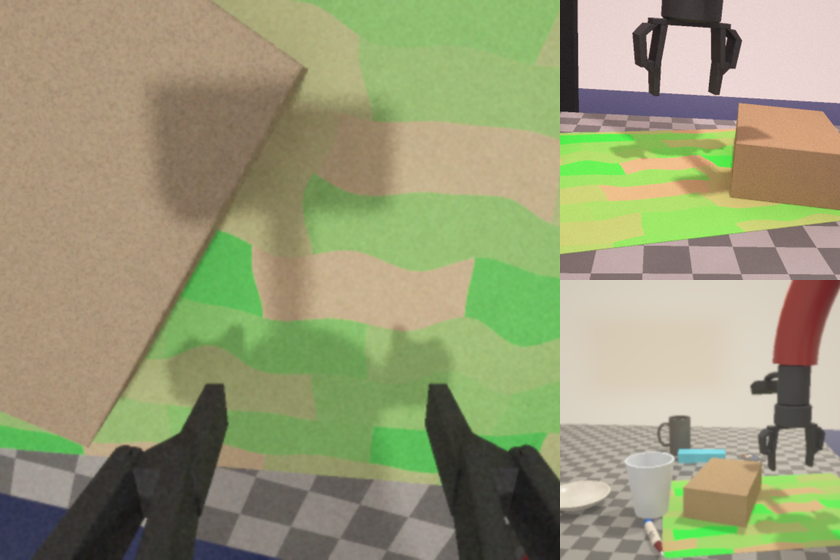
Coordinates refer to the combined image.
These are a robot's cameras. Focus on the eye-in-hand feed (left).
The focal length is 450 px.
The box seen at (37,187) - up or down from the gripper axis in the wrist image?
Up.
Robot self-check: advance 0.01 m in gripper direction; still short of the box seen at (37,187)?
Yes.
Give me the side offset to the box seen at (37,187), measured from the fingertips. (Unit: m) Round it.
Left: 0.10 m.
